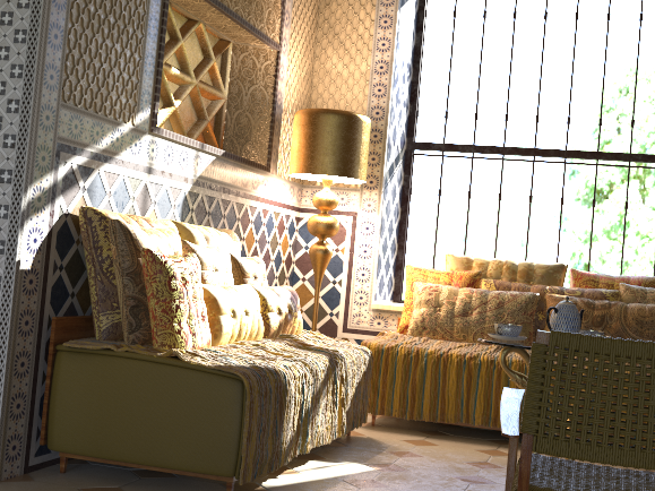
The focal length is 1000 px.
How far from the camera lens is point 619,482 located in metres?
3.74

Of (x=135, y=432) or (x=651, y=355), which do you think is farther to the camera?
(x=135, y=432)

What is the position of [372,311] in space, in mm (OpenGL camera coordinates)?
(458, -668, -10132)

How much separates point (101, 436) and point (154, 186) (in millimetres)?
2052

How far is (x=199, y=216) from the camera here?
7.98 metres

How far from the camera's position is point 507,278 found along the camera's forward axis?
9.47 m

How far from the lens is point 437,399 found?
28.1 ft

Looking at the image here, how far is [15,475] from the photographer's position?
579 cm

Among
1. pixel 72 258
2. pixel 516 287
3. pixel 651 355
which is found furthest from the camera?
pixel 516 287

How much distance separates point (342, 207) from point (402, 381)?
2296 mm

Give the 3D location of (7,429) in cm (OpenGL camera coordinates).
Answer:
(-179, -103, -567)

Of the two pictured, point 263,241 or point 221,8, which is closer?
point 221,8

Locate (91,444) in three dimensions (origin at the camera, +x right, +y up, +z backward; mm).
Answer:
(-1360, -1142, -5817)

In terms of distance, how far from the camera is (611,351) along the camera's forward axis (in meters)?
3.31

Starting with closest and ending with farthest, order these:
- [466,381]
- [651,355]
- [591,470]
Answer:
[651,355] < [591,470] < [466,381]

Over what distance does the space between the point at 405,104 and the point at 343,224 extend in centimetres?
161

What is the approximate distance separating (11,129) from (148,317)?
135 centimetres

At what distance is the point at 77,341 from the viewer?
597 cm

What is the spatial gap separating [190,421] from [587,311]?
4.43m

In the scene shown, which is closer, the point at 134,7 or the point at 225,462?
the point at 225,462

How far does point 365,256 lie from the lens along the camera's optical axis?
33.4 feet

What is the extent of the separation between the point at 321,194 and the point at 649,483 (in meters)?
5.98

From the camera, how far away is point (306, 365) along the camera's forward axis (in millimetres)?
6572
